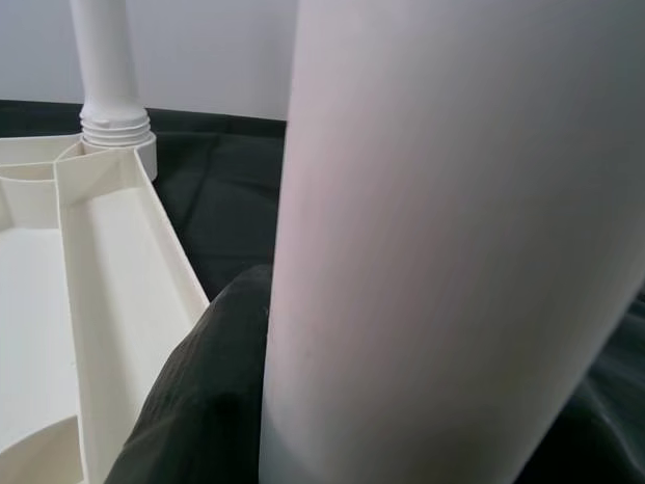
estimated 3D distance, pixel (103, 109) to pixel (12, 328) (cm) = 17.8
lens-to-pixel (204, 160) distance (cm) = 46.7
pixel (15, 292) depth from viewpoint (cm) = 25.9
